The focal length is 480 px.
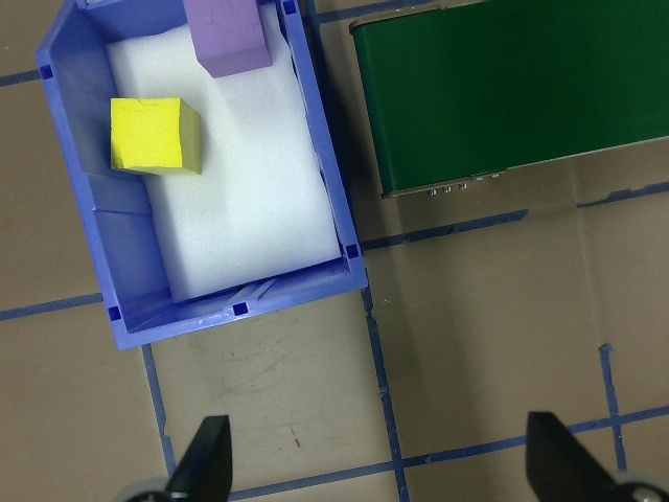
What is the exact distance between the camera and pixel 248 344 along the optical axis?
1.689ft

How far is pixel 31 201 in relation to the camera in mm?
508

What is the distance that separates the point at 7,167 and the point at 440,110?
44.6 centimetres

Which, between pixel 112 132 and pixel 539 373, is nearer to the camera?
pixel 112 132

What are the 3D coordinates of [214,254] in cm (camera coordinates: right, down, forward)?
(-12.1, 0.3, 47.3)

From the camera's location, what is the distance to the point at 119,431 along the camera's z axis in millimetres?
519

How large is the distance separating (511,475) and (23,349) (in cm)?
54.1

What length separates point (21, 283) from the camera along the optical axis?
51.2 centimetres

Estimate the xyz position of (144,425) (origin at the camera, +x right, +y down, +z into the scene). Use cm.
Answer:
(-20.8, 18.7, 51.9)

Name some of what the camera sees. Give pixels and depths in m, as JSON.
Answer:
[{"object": "purple block", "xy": [226, 37], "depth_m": 0.406}, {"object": "yellow block", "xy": [156, 137], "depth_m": 0.407}, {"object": "bin", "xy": [240, 302], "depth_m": 0.367}]

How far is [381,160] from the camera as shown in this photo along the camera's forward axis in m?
0.433

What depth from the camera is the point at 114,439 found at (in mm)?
520

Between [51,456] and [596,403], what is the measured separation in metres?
0.589

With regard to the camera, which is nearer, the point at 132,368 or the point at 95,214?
the point at 95,214

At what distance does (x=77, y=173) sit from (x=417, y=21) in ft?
1.011

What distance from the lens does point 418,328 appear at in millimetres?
514

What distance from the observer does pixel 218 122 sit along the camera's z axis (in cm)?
46.8

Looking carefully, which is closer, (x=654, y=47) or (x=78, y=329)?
(x=654, y=47)
